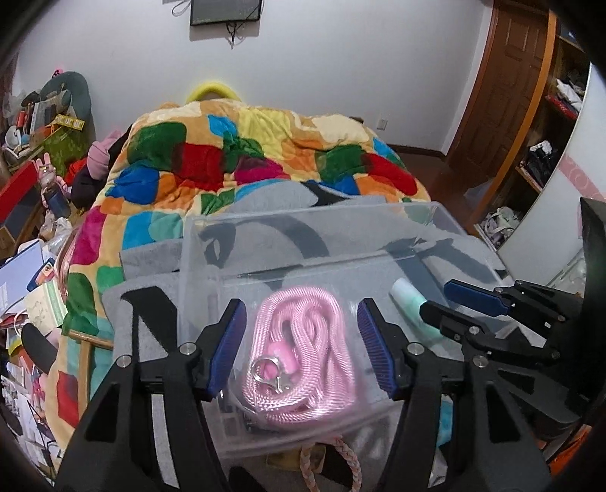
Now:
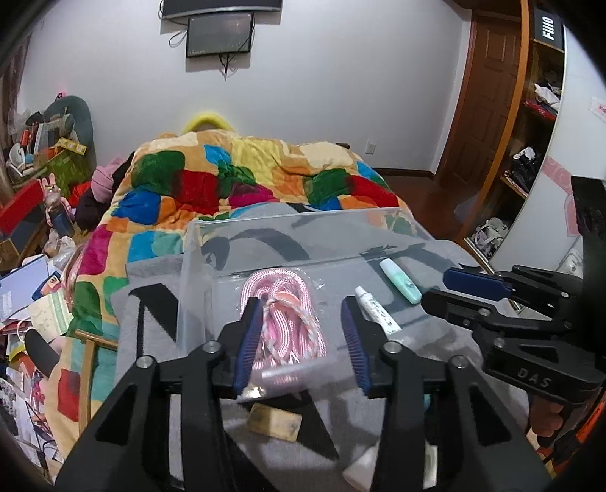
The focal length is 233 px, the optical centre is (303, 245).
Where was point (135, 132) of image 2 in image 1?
[136, 104]
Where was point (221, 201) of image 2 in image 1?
[225, 176]
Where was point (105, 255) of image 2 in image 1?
[98, 241]
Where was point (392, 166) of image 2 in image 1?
[403, 143]
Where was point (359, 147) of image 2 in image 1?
[370, 121]
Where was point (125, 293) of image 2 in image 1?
[117, 295]
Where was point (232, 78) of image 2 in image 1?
[240, 46]
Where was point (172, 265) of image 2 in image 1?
[172, 251]
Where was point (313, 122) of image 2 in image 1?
[324, 93]
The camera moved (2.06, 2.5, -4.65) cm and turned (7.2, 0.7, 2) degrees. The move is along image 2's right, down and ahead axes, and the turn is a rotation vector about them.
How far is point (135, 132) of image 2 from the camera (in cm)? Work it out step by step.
In image 1: (136, 104)
Lens distortion: too large to triangulate
Depth ≈ 112.5 cm
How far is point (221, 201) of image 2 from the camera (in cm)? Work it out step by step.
In image 1: (225, 176)
Lens distortion: small
With the camera's turn undone = (225, 176) rotated by (-7.2, -0.7, -2) degrees = (222, 209)
Parallax in y = 209 − 201 = 8 px, too small to triangulate
Depth ≈ 62.2 cm
